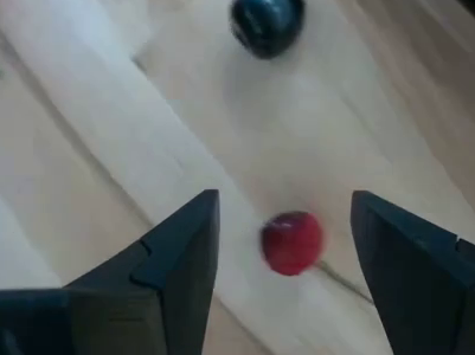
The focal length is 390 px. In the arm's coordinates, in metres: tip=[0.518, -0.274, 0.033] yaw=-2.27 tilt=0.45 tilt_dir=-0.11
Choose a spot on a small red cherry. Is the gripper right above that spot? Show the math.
Small red cherry: at (291, 243)
Going straight down, the gripper lands at: (309, 196)
Gap right in the image ≈ -0.004 m
Gap up in the image ≈ -0.014 m
Image right, in the arm's axes = (cos(yaw), sin(yaw)) = (cos(-2.27), sin(-2.27)) = (-0.644, -0.765)
Image up, in the arm's axes = (-sin(yaw), cos(yaw)) = (0.765, -0.644)
Move = gap right * image right + gap up * image up = -0.004 * (-0.644, -0.765) + (-0.014) * (0.765, -0.644) = (-0.008, 0.012) m
New position = tip + move = (0.518, -0.274) + (-0.008, 0.012) = (0.510, -0.262) m
Length of the move = sqrt((-0.008)^2 + 0.012^2) = 0.014 m
Lined up (within 0.02 m)? 0.014 < 0.02, so yes
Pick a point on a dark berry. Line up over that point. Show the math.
Dark berry: at (267, 17)
Going straight down, the gripper lands at: (309, 196)
Gap right in the image ≈ -0.010 m
Gap up in the image ≈ 0.057 m
Image right, in the arm's axes = (cos(yaw), sin(yaw)) = (cos(-2.27), sin(-2.27)) = (-0.644, -0.765)
Image up, in the arm's axes = (-sin(yaw), cos(yaw)) = (0.765, -0.644)
Move = gap right * image right + gap up * image up = -0.010 * (-0.644, -0.765) + 0.057 * (0.765, -0.644) = (0.050, -0.029) m
New position = tip + move = (0.518, -0.274) + (0.050, -0.029) = (0.568, -0.303) m
Length of the move = sqrt(0.050^2 + (-0.029)^2) = 0.058 m
Lined up before moving (within 0.02 m)? 0.058 >= 0.02, so no
